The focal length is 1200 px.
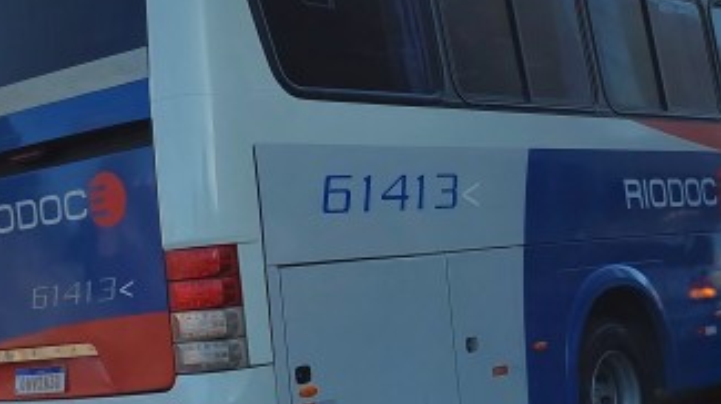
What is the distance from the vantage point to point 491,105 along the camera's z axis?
21.7 feet

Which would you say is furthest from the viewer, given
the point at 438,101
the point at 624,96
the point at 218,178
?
the point at 624,96

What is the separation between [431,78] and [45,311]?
2242 mm

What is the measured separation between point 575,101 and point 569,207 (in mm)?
694

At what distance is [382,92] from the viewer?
6.01 metres

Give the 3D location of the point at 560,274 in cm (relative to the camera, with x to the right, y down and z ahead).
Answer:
(115, 42, 684)

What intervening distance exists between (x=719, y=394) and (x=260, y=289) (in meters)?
6.66

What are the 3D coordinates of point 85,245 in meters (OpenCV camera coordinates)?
(-1.24, 0.20, 5.58)

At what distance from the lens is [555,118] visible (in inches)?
277

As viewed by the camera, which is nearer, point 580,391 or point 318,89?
point 318,89

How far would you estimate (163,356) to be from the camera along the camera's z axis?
17.3 ft

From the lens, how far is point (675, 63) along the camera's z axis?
8.07 m

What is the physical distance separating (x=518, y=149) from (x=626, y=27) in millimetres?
1626

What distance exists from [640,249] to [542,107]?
1227 millimetres

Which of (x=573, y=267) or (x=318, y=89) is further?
(x=573, y=267)

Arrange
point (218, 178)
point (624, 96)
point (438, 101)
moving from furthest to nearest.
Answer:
point (624, 96) > point (438, 101) > point (218, 178)

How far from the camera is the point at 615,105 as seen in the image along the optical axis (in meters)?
7.51

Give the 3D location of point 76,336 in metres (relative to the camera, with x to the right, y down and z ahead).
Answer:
(-1.28, 0.61, 5.59)

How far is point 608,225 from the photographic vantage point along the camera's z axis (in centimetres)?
727

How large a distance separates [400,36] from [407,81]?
0.23 m

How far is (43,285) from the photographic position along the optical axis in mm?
5761

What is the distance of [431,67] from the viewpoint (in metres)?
6.34
